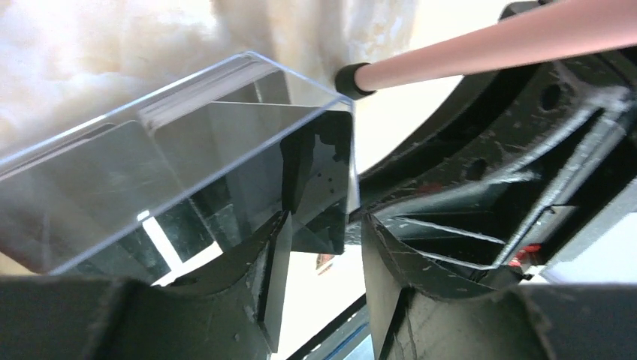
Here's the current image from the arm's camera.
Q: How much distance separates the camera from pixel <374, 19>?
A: approx. 187 millimeters
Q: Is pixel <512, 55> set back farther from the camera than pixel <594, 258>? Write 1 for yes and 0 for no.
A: 0
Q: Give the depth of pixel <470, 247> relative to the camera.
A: approx. 155 millimeters
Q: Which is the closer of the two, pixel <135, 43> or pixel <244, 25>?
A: pixel <135, 43>
